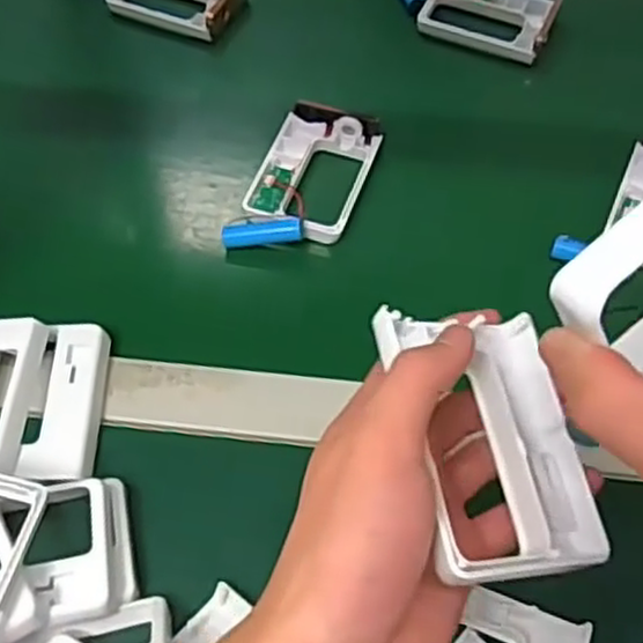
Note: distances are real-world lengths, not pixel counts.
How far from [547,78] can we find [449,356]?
448mm

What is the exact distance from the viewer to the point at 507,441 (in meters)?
0.287

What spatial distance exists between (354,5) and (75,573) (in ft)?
1.580

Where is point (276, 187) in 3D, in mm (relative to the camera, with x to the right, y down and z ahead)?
(-29, -88, 540)

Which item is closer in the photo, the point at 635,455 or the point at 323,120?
the point at 635,455

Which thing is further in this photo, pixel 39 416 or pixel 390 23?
pixel 390 23

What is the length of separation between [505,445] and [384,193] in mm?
303

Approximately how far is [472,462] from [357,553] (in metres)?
0.098

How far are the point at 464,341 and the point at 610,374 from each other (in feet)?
0.232

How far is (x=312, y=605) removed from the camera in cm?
22.4

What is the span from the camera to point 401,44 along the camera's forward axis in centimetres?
64.1

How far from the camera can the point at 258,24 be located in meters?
0.647

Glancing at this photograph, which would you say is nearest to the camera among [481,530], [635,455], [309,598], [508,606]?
[635,455]

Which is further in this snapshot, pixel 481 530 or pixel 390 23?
pixel 390 23

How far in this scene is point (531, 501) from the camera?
0.910 feet

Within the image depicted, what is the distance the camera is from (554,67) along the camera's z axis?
64.3 centimetres

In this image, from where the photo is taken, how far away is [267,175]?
0.548 meters

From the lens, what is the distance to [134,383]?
463 millimetres

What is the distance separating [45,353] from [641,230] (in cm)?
34.2

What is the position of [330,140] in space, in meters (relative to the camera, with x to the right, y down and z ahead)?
(0.006, -0.125, 0.567)

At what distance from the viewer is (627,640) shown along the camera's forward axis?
1.224 ft

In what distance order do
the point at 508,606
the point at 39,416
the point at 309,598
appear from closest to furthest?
the point at 309,598, the point at 508,606, the point at 39,416

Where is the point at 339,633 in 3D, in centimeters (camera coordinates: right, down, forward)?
(0.5, 8.4, 22.3)
